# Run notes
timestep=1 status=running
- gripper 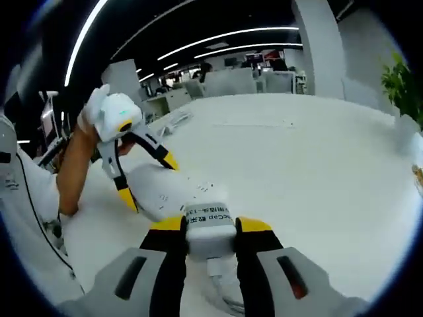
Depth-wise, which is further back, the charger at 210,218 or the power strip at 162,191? The power strip is more distant.
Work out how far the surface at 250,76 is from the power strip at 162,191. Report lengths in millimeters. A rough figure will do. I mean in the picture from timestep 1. That's roughly 1102 mm.
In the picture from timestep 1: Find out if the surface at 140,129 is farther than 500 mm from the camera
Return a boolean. false
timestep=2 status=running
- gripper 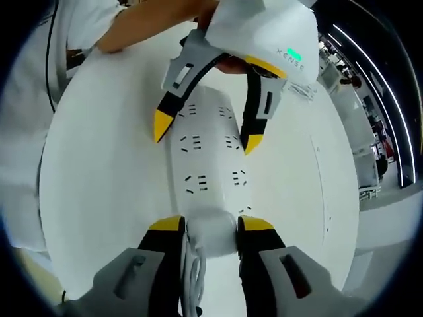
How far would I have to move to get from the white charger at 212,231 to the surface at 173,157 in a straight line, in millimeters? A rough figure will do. Looks like 95 mm.
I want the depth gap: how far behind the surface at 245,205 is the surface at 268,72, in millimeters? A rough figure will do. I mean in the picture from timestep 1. It's 1300 mm farther away.
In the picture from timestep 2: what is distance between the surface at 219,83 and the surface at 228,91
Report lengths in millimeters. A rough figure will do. My estimate is 22 mm.
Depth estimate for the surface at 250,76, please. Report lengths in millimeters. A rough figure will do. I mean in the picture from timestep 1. Around 956 mm.
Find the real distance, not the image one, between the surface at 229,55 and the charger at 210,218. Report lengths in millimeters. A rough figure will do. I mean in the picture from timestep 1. About 5483 mm, straight-line.
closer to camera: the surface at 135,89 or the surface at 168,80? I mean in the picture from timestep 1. The surface at 135,89 is nearer.
